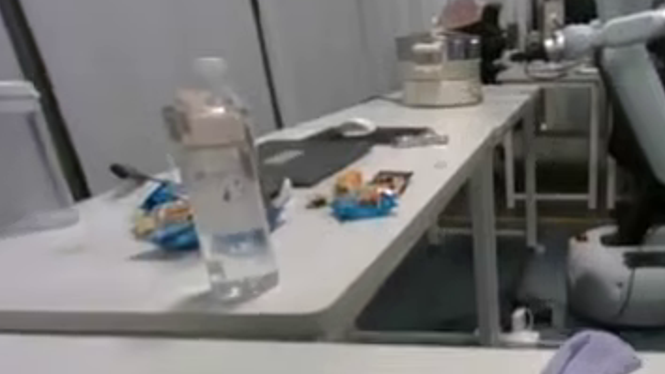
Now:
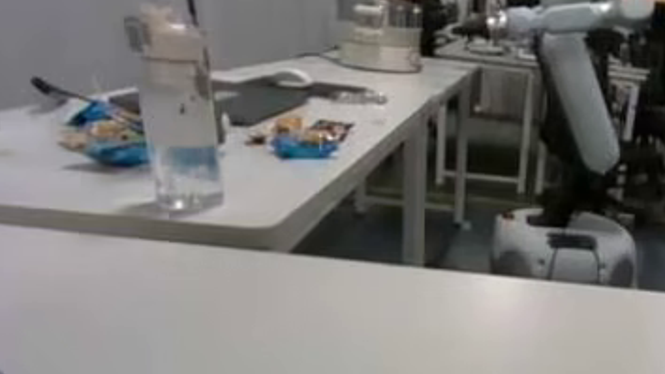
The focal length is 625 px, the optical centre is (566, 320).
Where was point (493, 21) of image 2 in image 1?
[551, 43]
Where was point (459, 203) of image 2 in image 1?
[531, 226]
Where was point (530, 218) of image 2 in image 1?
[604, 238]
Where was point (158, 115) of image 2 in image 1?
[203, 205]
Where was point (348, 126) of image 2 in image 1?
[408, 176]
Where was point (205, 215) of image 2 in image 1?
[260, 301]
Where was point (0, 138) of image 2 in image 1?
[78, 231]
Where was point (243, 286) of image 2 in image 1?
out of view
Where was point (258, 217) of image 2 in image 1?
[312, 298]
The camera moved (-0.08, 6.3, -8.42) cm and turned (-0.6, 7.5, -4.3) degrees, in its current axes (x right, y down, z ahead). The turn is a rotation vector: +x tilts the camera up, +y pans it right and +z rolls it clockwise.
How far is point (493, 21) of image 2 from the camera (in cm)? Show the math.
Same point in image 1: (551, 43)
Lens distortion: small
Without the rotation = (551, 43) rotated by (0.6, -7.5, 4.3) degrees = (490, 29)
Parallax in y = 29 - 21 = 8 px, too small to triangulate
Depth ~ 185.1 cm
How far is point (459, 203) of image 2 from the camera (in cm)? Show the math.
Same point in image 1: (531, 226)
Lens distortion: small
Without the rotation = (531, 226) rotated by (0.6, -7.5, 4.3) degrees = (455, 212)
Parallax in y = 212 - 203 = 9 px, too small to triangulate
Depth ~ 320.9 cm
